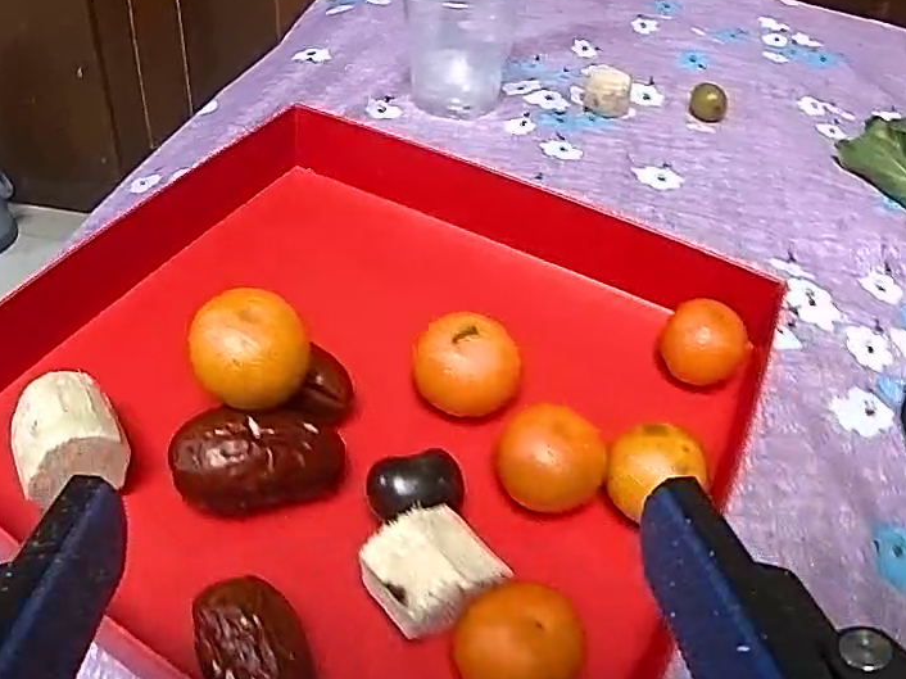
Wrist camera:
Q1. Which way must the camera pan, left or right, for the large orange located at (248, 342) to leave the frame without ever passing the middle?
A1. Right

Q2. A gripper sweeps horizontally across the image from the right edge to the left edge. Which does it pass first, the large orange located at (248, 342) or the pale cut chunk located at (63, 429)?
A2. The large orange

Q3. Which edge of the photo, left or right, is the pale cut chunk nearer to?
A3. Left

